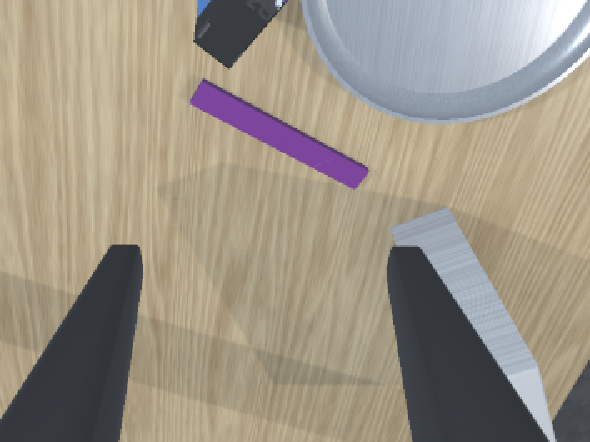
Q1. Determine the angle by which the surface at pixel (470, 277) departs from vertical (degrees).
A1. 0

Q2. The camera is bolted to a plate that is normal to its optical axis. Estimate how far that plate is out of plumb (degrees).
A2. 55

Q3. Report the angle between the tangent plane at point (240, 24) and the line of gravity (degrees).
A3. 90

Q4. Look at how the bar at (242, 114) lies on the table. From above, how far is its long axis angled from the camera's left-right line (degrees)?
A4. 33

